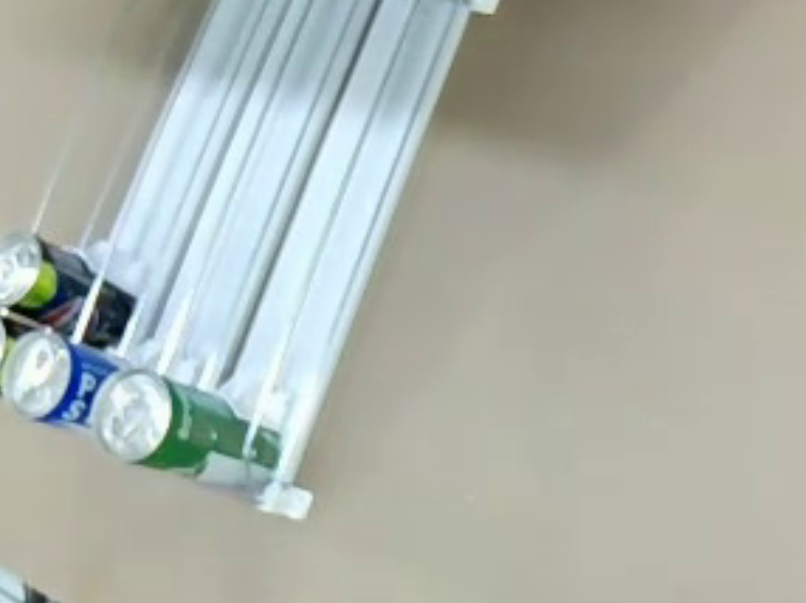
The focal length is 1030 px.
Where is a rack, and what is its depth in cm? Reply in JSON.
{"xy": [243, 226], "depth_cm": 69.9}
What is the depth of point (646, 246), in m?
0.60
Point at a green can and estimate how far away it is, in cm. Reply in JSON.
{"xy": [162, 424], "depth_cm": 52.9}
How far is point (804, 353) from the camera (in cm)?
55.1
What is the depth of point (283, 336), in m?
0.67
